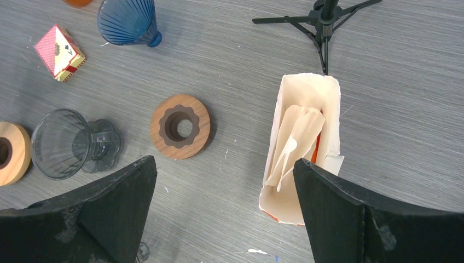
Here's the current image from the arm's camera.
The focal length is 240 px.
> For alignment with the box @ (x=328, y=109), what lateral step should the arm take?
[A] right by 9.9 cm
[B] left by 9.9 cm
A
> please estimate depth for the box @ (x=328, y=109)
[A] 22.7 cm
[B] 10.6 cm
A
